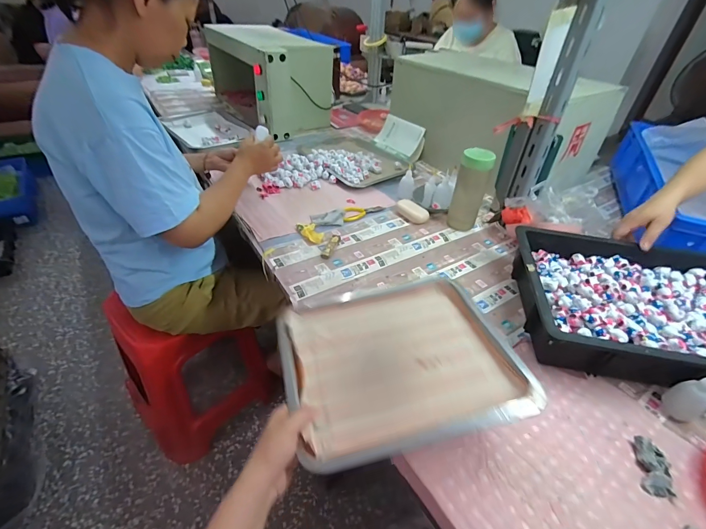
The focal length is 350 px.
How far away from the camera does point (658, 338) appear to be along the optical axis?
0.54m

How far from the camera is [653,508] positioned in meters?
0.42

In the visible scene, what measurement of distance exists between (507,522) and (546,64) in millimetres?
758

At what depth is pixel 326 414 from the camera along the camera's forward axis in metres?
0.44

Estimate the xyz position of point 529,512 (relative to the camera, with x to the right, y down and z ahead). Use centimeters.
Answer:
(21.2, 29.7, 41.4)

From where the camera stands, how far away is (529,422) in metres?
0.50

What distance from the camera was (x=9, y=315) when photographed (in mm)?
1362

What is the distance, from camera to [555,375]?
0.56m

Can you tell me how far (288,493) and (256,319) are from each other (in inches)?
21.79

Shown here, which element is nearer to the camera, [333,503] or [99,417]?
[333,503]

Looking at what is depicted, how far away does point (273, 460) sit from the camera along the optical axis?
14.91 inches

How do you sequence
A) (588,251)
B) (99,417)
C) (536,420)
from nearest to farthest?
(536,420) → (588,251) → (99,417)

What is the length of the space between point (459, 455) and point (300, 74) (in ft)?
3.78

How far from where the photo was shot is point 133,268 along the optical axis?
0.75 meters

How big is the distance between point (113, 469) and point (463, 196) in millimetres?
1315

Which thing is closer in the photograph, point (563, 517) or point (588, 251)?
point (563, 517)

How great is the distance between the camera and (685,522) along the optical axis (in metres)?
0.41

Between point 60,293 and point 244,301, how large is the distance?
3.761ft

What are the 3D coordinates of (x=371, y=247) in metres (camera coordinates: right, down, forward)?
(0.042, -0.037, 0.764)

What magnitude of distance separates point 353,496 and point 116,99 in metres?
1.13

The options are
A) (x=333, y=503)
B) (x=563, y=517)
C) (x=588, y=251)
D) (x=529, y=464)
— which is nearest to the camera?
(x=563, y=517)

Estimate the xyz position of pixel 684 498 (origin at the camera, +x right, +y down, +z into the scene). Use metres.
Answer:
(0.410, 0.289, 0.427)

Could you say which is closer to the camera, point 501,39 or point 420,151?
point 420,151
